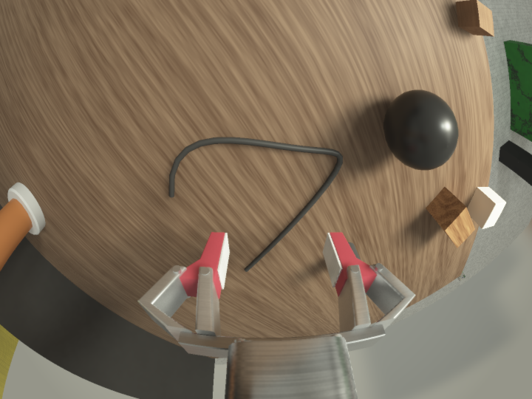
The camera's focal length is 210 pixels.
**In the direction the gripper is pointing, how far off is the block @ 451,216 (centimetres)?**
3.0 cm.

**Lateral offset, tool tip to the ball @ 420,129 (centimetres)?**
Right 8.6 cm.

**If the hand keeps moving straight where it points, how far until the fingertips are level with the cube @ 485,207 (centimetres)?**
3.7 cm.

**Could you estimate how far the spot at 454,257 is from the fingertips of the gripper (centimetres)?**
39.5 cm.

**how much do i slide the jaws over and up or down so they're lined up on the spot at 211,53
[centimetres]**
Left 4.3 cm / up 11.6 cm.

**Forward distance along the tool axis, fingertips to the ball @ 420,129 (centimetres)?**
0.7 cm.

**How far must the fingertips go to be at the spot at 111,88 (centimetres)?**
17.6 cm.

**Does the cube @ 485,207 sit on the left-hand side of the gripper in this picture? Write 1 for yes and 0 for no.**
0

